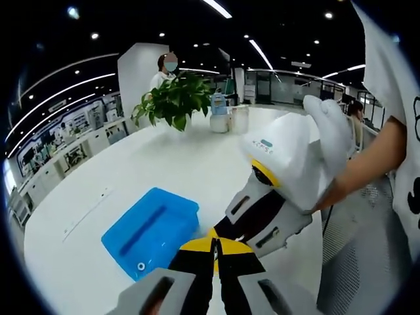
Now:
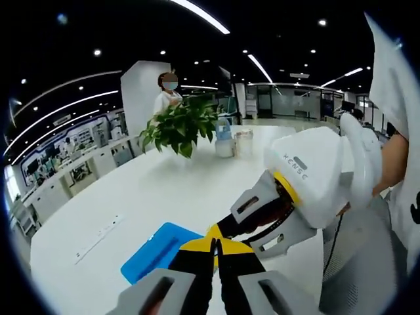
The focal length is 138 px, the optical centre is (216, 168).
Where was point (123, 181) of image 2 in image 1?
[116, 156]
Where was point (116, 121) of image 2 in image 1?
[112, 104]
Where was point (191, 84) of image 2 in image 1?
[190, 67]
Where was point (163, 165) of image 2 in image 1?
[156, 139]
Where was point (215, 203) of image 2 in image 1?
[207, 172]
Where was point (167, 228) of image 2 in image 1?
[154, 193]
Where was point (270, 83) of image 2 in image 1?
[270, 69]
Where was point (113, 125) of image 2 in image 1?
[108, 108]
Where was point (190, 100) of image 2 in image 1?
[187, 75]
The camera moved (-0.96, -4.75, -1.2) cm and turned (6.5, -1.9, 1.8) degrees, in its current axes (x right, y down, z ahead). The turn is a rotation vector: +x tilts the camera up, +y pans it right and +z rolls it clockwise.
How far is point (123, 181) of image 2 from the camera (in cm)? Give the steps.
Match in image 1: (116, 156)
Lens distortion: too large to triangulate
Estimated depth ≈ 61.7 cm
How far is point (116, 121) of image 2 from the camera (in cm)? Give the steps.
Match in image 1: (112, 104)
Lens distortion: too large to triangulate
Estimated depth ≈ 380.2 cm
